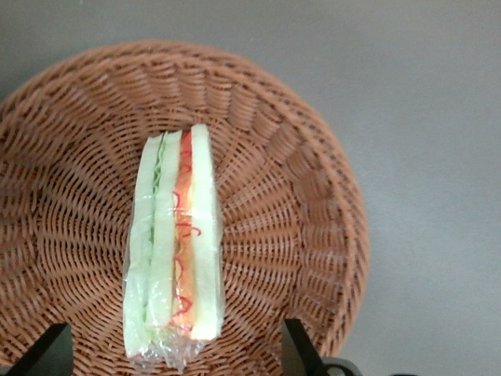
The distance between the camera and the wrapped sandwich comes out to 18cm.
